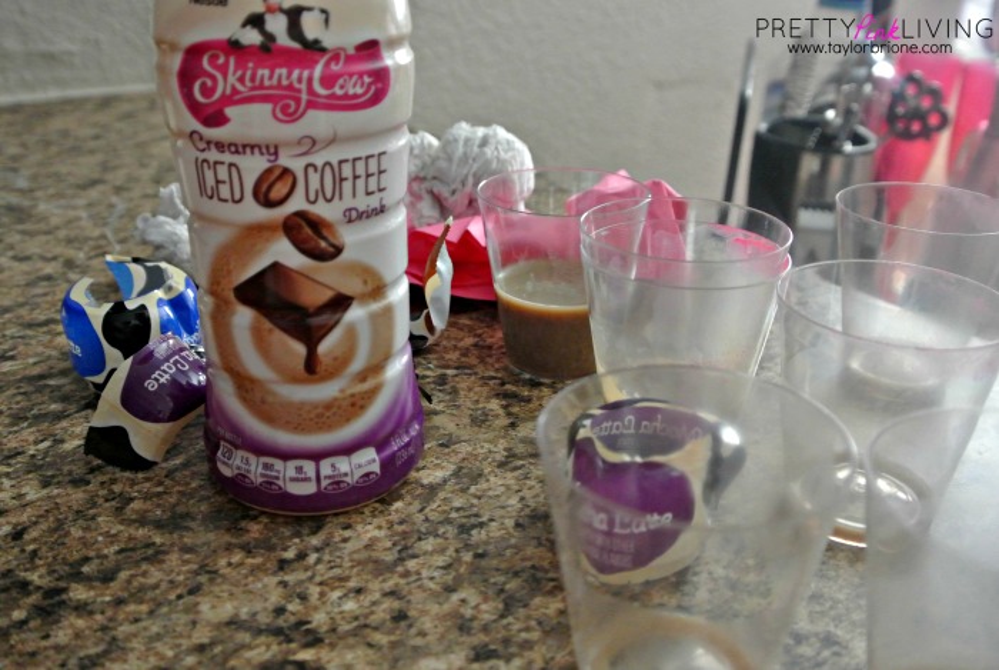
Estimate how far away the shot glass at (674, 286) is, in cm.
25.5
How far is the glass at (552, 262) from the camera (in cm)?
30.3
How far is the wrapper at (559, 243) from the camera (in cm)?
37.4
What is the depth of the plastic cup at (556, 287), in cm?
30.3
